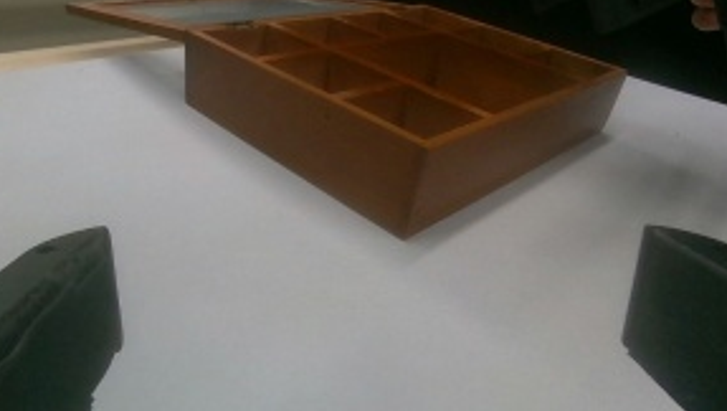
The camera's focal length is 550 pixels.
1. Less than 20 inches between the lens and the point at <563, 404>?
Yes
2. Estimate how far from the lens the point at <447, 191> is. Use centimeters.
28.6 centimeters
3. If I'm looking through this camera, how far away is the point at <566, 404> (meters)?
0.205 meters
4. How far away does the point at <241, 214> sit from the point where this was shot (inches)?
10.6 inches
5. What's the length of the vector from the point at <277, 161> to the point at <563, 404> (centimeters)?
19.5 centimeters
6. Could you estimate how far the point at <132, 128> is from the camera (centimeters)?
32.5 centimeters
